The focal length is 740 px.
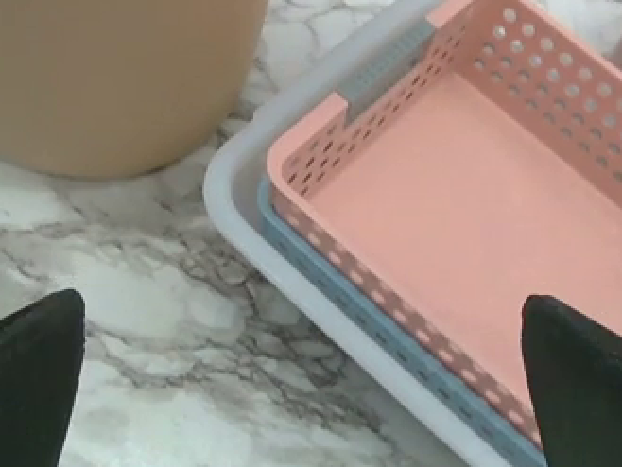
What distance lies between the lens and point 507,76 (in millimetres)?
487

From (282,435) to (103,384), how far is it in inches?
4.24

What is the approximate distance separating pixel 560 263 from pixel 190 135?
25.0 cm

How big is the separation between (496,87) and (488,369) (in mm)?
234

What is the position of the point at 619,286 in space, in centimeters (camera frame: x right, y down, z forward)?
(19.7, 3.4, 46.8)

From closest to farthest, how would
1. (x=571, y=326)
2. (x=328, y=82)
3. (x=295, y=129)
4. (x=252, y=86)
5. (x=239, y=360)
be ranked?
(x=571, y=326), (x=295, y=129), (x=328, y=82), (x=239, y=360), (x=252, y=86)

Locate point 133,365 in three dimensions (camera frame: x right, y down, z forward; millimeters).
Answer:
(-104, 77, 439)

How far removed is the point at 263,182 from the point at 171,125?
0.103 m

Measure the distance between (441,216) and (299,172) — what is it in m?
0.112

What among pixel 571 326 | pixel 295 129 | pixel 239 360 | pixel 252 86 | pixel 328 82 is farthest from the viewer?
pixel 252 86

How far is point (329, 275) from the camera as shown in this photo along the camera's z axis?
15.08 inches

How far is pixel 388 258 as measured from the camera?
0.447 metres

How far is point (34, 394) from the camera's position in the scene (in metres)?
0.127

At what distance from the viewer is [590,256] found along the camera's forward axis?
1.554ft

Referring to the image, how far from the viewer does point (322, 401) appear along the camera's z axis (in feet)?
1.475

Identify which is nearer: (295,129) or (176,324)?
(295,129)

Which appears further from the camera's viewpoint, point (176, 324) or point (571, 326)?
point (176, 324)

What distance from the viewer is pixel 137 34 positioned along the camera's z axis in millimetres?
350

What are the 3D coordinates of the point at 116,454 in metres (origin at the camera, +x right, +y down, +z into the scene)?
(-0.108, 0.123, 0.416)

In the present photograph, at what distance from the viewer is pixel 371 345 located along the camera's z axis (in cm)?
35.6

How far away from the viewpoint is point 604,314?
0.458 m

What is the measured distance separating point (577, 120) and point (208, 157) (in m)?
0.246

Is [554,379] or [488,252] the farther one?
[488,252]
